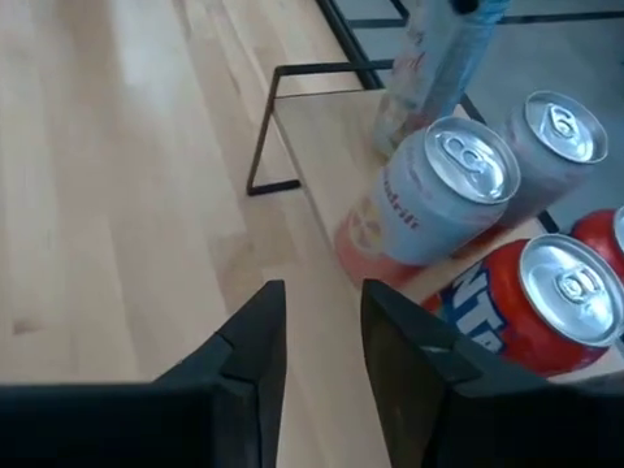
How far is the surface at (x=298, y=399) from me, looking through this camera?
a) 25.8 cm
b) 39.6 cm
b)
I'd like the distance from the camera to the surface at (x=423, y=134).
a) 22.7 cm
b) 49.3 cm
a)
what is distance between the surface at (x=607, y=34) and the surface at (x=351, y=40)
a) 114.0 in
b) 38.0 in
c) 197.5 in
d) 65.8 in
a)
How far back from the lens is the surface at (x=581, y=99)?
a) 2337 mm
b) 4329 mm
a)
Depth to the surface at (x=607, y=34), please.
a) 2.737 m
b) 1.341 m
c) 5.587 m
a)
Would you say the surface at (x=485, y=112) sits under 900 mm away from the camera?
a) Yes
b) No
b)
